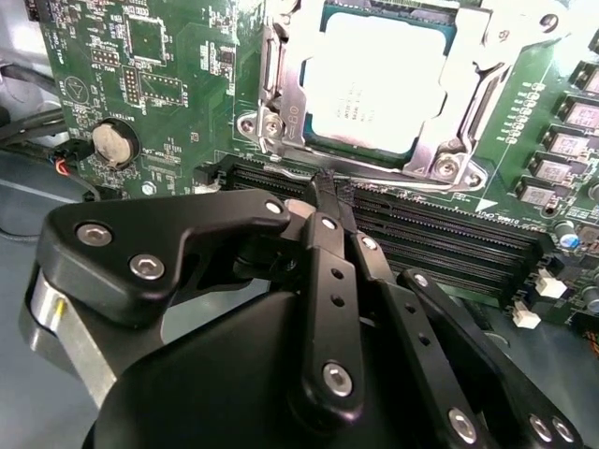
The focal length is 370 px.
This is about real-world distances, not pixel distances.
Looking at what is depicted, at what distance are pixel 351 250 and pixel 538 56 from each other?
0.09m

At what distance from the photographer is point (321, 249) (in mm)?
100

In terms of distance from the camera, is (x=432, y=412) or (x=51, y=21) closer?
(x=432, y=412)

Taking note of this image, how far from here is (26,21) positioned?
0.568 ft

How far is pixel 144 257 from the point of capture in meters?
0.07

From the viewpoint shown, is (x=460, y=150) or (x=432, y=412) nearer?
(x=432, y=412)

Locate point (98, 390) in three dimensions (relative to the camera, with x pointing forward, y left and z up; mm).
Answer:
(62, 34, -28)

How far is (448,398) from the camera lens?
69 millimetres

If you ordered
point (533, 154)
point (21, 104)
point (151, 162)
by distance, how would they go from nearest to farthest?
point (533, 154), point (151, 162), point (21, 104)

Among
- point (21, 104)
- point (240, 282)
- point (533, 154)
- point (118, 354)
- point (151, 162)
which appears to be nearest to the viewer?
point (118, 354)

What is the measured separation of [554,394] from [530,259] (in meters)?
0.06

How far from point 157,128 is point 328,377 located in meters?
0.15

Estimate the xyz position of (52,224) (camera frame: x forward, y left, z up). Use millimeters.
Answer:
(69, 46, 0)

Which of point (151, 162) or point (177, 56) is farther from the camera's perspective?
point (151, 162)

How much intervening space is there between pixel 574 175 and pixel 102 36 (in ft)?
0.63

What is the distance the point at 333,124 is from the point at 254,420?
4.25 inches

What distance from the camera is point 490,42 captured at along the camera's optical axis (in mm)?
114

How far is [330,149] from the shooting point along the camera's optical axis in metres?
0.15

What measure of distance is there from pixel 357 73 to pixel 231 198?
0.06 m

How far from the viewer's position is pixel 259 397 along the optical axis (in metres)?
0.06

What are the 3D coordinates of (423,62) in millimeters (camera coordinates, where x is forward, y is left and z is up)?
(120, -41, 52)

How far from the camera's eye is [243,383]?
0.205 feet

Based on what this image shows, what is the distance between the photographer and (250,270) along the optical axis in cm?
10.9
